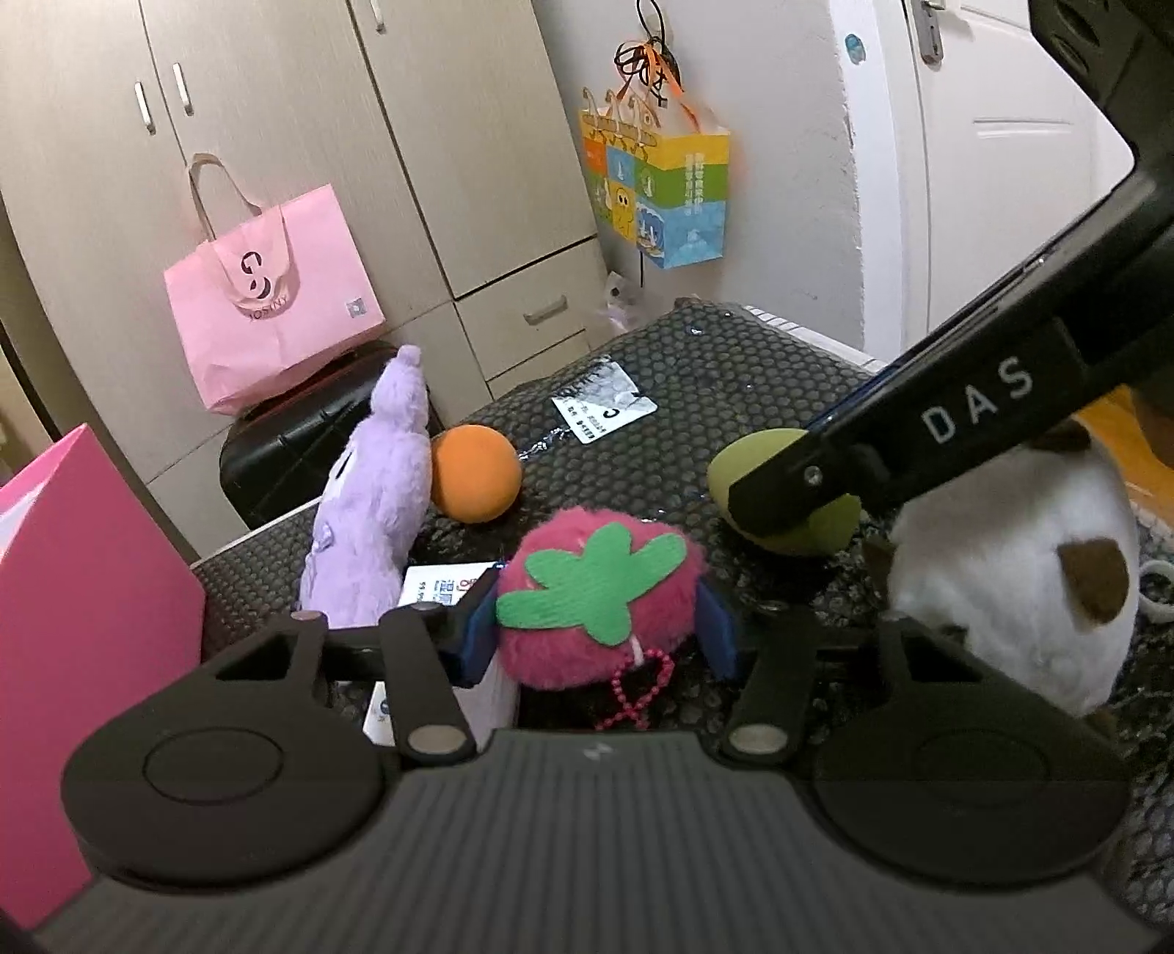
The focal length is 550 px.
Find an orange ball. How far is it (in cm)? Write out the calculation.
Location: (475, 461)
Opposite edges: (476, 425), (476, 522)
Size in the image = 522 − 425 = 97 px
True size ≈ 3.9 cm
Depth = focal length × true size / size in the image = 550 × 3.9 / 97 = 22.1 cm
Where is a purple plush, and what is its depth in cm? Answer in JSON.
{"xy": [368, 521], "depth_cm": 17.3}
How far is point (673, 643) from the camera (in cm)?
14.0
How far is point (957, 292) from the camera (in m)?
0.67
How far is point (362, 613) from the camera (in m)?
0.16
